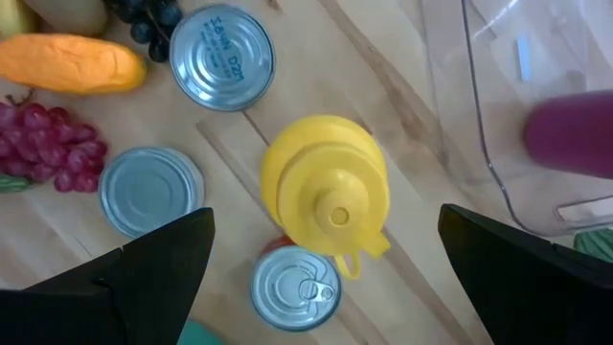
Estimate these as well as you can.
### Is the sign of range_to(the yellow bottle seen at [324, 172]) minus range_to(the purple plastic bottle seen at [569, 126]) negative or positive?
negative

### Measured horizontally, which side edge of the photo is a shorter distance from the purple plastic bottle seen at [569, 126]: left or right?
right

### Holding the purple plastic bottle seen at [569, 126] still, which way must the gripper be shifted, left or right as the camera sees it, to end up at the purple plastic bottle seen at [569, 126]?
right

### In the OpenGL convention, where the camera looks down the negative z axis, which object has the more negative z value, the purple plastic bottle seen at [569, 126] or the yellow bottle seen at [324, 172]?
the purple plastic bottle

